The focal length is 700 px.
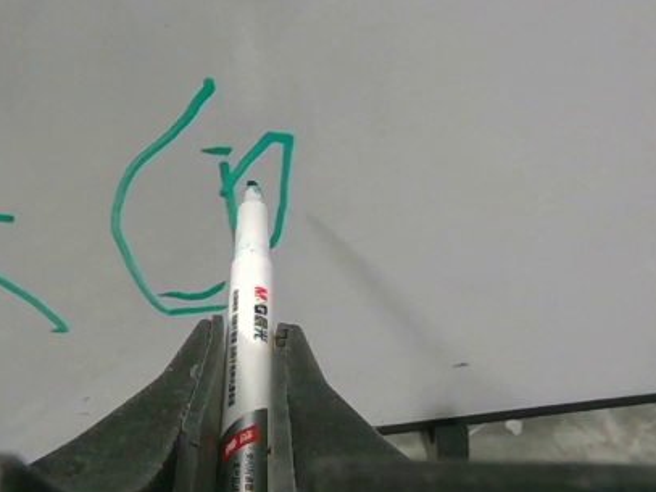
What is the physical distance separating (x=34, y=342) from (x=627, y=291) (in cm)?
21.4

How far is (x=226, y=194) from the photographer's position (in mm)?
212

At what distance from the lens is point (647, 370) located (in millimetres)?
288

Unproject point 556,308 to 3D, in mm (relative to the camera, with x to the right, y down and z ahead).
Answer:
(82, 23, 259)

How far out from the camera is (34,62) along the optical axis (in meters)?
0.178

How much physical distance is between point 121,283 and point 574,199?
15.0 cm

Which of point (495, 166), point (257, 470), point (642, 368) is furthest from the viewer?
point (642, 368)

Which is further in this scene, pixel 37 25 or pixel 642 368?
pixel 642 368

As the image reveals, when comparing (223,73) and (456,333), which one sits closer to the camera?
(223,73)

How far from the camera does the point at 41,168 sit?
0.200m

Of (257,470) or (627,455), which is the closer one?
(257,470)

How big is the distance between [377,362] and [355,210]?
0.075 m

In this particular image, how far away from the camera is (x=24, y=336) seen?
0.803 feet

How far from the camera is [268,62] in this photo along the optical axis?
0.607ft

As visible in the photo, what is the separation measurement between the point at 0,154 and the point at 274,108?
8.0 cm

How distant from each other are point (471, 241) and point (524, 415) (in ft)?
0.351

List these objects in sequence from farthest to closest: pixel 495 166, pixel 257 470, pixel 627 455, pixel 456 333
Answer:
pixel 627 455 > pixel 456 333 > pixel 495 166 > pixel 257 470

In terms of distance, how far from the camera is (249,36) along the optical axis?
0.180 metres

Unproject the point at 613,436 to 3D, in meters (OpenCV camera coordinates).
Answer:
(0.124, 0.083, 0.314)

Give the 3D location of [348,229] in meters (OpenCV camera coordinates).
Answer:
(0.006, -0.005, 0.226)

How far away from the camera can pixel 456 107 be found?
20.0 cm

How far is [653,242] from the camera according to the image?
24.2cm

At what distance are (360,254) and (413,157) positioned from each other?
0.040 m
